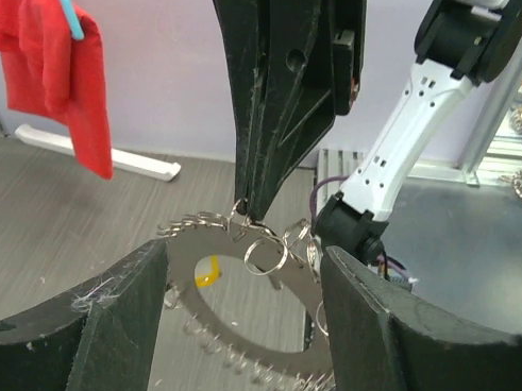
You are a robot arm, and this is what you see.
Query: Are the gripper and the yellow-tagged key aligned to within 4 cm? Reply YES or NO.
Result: NO
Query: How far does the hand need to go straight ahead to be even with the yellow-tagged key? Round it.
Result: 4 cm ahead.
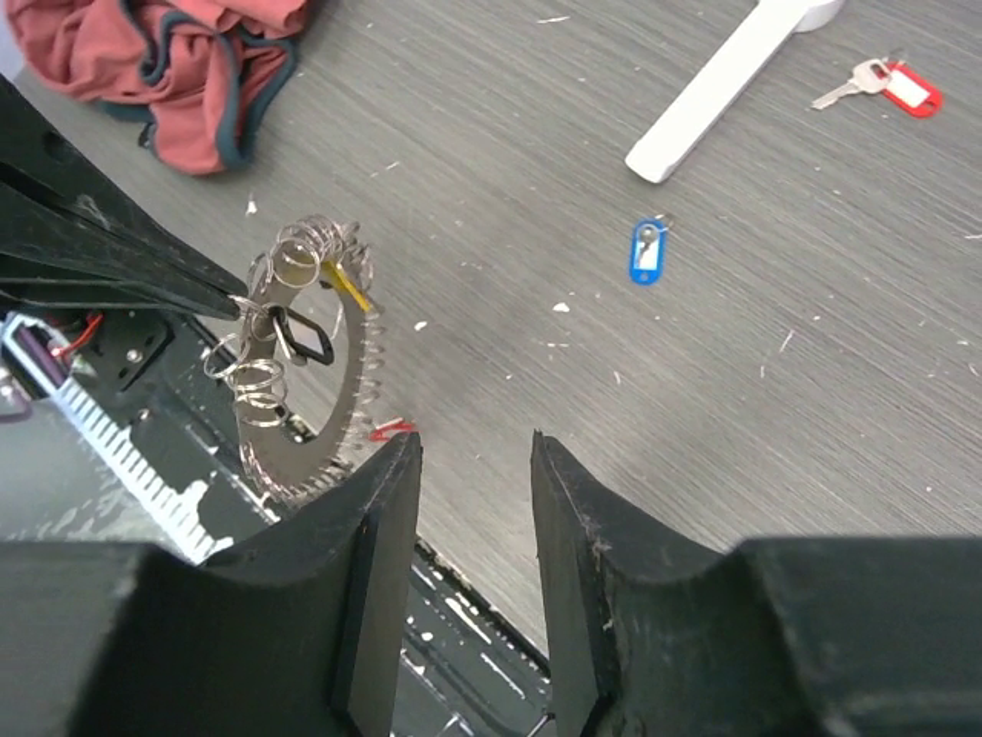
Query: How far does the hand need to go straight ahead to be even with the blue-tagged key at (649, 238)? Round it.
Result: 27 cm ahead.
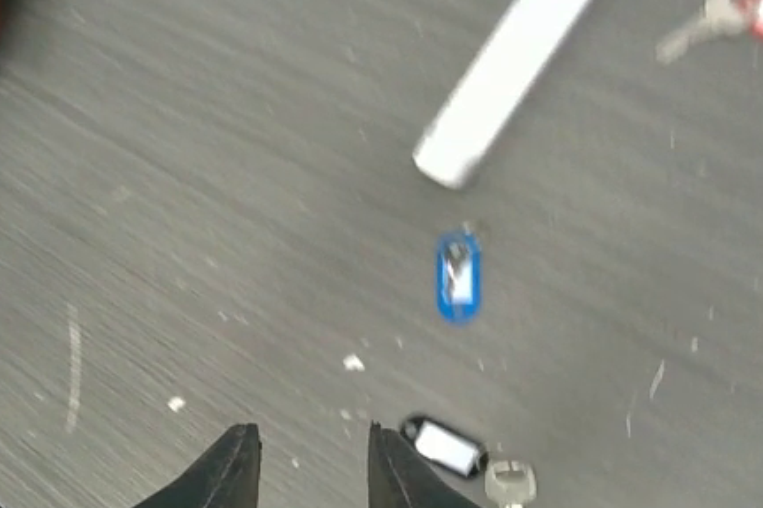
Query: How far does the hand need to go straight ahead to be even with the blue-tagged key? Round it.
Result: 20 cm ahead.
